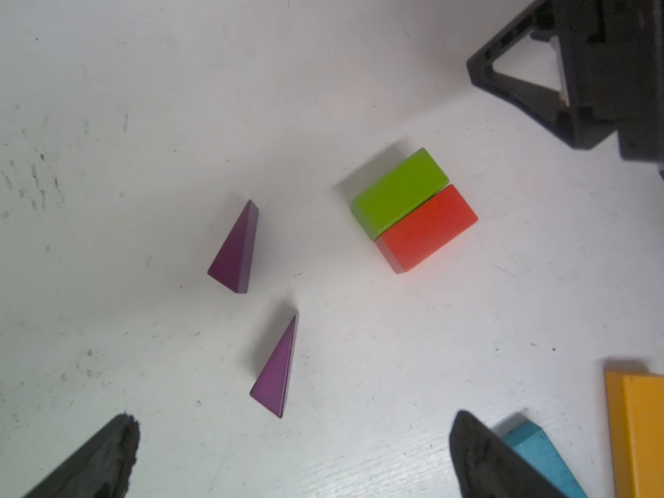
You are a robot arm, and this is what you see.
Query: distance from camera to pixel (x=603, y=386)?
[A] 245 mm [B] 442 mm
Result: A
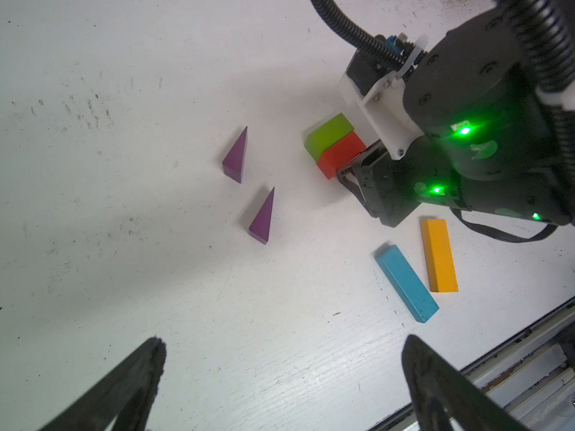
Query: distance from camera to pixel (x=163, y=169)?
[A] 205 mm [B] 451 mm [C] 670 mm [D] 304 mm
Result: D
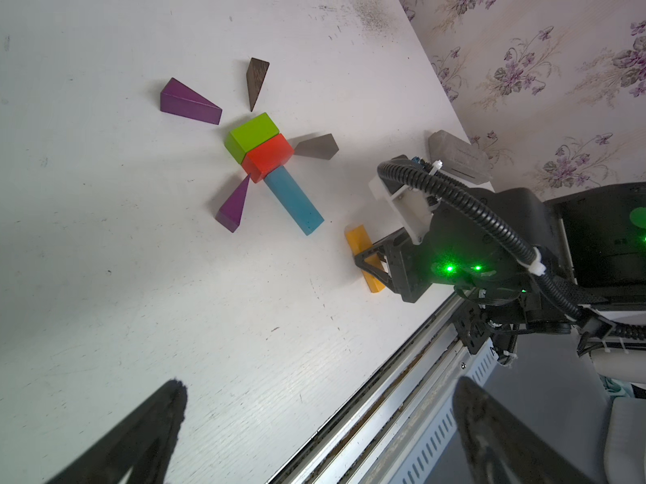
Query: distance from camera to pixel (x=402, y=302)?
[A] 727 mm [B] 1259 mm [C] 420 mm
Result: C
